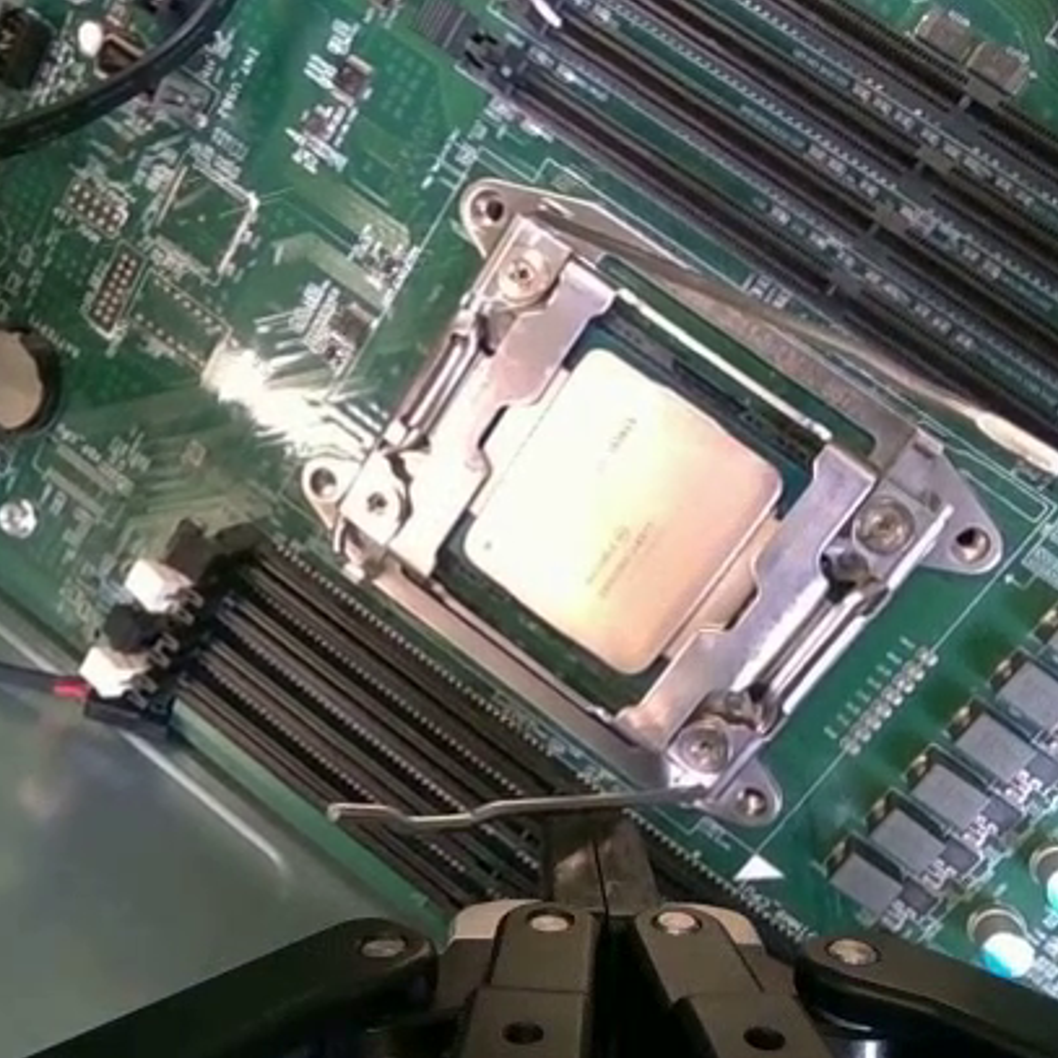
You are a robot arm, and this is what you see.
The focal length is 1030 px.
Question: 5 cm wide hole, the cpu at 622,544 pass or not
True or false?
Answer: True.

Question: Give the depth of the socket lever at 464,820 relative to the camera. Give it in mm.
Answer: 190 mm.

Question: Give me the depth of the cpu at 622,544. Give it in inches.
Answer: 6.5 in.

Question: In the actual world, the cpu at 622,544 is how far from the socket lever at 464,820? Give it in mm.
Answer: 62 mm.

